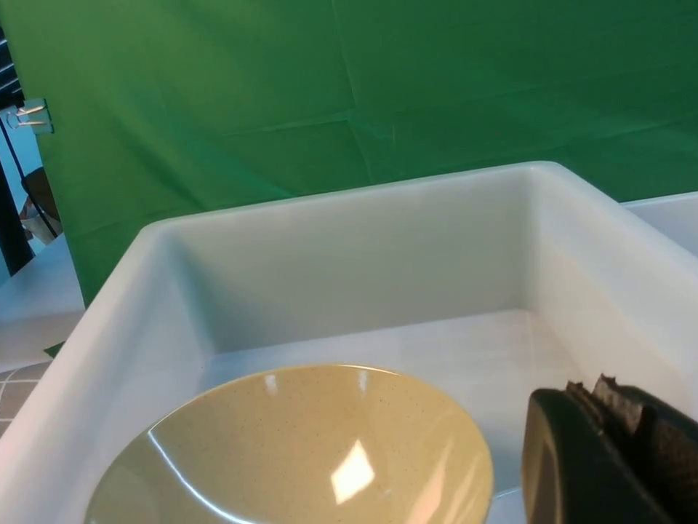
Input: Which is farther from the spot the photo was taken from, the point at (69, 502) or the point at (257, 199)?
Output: point at (257, 199)
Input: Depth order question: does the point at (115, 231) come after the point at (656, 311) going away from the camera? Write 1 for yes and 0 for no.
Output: 1
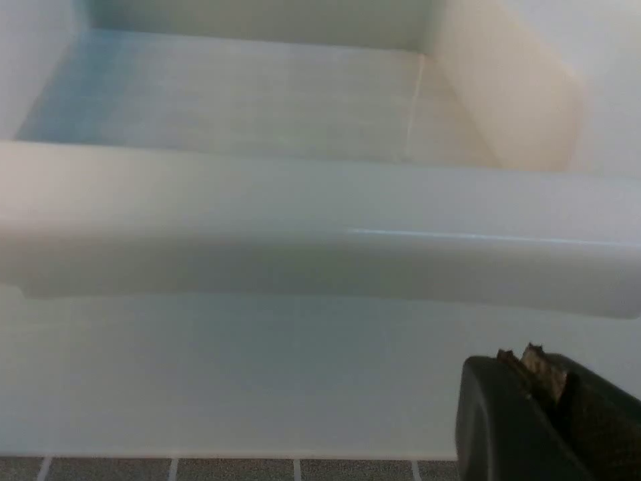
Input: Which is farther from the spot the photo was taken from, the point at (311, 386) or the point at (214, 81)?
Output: point at (214, 81)
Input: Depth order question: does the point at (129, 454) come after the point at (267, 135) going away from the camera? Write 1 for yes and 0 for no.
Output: 0
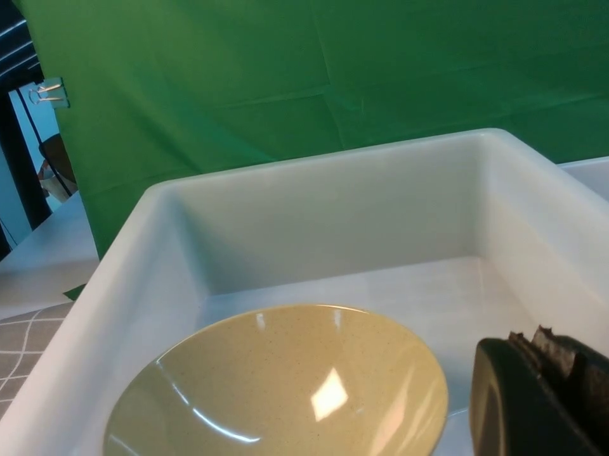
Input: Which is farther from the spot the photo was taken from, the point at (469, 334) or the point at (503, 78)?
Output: point at (503, 78)
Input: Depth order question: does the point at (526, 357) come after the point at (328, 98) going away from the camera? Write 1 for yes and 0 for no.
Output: 0
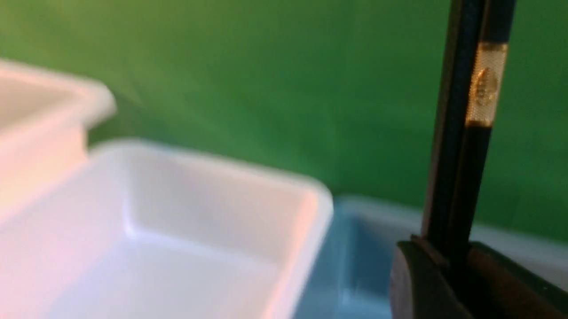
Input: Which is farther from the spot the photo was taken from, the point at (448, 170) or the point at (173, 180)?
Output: point at (173, 180)
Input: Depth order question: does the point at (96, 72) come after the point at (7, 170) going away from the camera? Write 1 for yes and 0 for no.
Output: 1
